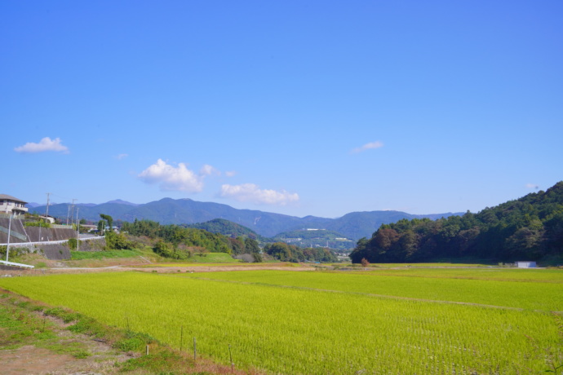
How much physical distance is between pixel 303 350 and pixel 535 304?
15003 millimetres

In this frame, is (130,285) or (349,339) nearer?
(349,339)

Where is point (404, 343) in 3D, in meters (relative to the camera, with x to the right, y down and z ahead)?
(3.72, 4.74, 12.29)

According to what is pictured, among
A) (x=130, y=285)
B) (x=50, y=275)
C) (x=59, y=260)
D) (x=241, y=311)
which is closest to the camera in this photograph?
(x=241, y=311)

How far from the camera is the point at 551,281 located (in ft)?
106

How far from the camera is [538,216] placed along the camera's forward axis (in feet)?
251

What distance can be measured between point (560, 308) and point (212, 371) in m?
17.4

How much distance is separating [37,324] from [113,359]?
6.56m

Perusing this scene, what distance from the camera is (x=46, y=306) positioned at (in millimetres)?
18797

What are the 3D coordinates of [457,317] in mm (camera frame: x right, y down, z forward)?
(7267, 5379, 16750)

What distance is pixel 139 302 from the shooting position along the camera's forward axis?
68.6 ft

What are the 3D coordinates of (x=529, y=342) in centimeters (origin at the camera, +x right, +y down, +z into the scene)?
(746, 467, 1217)

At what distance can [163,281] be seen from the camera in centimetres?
3531

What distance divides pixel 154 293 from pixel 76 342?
1336 centimetres

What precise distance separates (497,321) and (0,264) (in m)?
45.6

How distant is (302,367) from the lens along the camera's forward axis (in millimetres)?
9938

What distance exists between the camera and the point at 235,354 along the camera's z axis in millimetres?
11109

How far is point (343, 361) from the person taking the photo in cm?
1041

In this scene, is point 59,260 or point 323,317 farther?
point 59,260

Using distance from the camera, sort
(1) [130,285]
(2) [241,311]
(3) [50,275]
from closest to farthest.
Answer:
1. (2) [241,311]
2. (1) [130,285]
3. (3) [50,275]

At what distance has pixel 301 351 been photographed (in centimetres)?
1122

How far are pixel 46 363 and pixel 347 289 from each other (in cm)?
2149

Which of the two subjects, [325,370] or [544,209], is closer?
[325,370]
